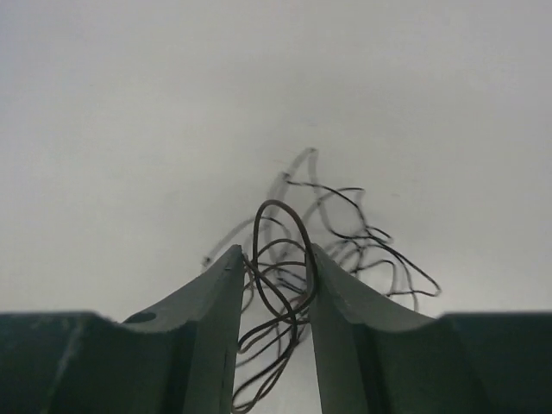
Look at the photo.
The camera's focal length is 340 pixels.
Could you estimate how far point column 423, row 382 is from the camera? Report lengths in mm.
approximately 37 millimetres
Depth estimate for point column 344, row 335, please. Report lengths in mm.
approximately 63 millimetres
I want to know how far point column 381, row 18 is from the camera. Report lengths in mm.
approximately 272 millimetres
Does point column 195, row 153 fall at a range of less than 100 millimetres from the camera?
no
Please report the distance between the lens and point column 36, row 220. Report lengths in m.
approximately 0.268 metres
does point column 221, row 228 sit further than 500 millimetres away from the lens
no
